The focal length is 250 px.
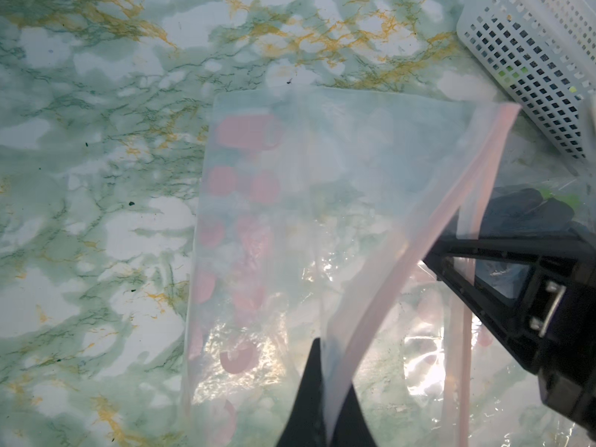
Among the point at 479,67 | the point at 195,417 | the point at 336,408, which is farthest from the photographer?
the point at 479,67

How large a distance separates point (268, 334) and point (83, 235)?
21.0 cm

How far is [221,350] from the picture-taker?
0.273m

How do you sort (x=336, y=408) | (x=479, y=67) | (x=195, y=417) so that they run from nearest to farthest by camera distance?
1. (x=336, y=408)
2. (x=195, y=417)
3. (x=479, y=67)

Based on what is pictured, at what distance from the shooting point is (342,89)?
0.958 feet

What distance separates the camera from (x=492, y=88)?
0.993 feet

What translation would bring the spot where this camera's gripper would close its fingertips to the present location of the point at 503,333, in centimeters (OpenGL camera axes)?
(10.7, -1.3, -3.7)

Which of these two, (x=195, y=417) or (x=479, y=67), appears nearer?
(x=195, y=417)

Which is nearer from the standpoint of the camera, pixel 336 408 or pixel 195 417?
pixel 336 408

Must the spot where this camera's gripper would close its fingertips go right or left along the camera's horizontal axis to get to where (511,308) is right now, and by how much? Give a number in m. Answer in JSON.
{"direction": "right", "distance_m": 0.117}

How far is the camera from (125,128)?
281 mm

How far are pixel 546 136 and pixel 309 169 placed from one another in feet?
1.054

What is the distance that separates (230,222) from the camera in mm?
279

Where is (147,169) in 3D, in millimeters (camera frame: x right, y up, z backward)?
(-158, 55, -280)

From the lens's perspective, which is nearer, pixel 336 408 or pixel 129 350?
pixel 336 408

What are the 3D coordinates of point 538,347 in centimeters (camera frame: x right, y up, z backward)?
(12.4, -6.0, -12.0)

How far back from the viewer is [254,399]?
0.274m

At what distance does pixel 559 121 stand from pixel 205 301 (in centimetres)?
45.3

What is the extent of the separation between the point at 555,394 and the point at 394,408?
0.700 ft

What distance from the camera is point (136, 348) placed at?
27.3 cm

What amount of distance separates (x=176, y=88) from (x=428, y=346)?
397 millimetres

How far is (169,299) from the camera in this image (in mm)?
275

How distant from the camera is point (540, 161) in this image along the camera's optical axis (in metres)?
0.302

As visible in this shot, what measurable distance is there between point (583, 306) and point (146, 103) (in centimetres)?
38.1

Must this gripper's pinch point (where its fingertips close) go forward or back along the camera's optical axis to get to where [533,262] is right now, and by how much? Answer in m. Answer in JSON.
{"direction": "forward", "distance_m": 0.026}

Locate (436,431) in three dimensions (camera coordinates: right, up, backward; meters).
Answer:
(0.159, -0.221, -0.281)

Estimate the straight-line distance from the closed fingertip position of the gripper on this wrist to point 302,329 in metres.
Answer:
0.190
